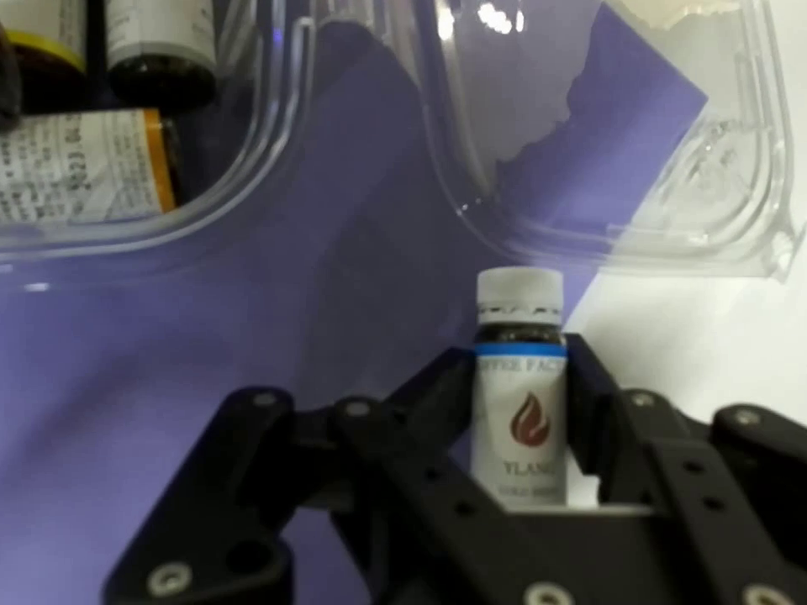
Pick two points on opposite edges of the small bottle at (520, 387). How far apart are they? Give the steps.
Physical span: about 2.2 cm
Endpoints: (474, 387), (565, 387)
Apparent span = 565 - 474 = 91 px
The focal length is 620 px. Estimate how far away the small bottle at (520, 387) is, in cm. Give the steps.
Depth = focal length * physical span / apparent span = 620 * 2.2 / 91 = 15.0 cm
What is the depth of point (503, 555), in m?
0.076
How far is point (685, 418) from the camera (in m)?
0.132
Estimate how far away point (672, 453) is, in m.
0.102
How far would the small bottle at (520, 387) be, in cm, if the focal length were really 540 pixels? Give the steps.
Depth = focal length * physical span / apparent span = 540 * 2.2 / 91 = 13.1 cm
